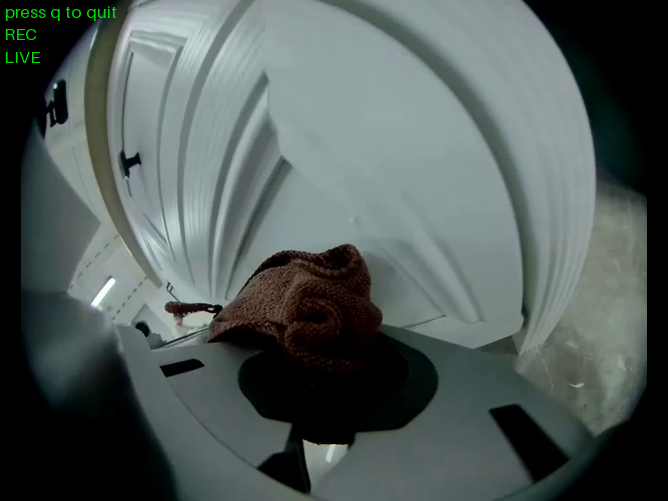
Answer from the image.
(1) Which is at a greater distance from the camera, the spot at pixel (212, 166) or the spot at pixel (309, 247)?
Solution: the spot at pixel (309, 247)
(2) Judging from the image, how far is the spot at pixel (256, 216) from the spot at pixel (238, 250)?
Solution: 1.3 inches
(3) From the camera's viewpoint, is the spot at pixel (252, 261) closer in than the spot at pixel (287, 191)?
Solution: no
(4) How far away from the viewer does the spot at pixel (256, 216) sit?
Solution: 2.3 inches
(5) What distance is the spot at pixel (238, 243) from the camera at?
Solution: 2.8 inches
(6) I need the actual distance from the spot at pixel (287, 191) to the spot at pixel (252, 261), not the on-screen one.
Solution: 2.1 inches
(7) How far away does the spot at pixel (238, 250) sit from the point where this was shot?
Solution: 3.0 inches
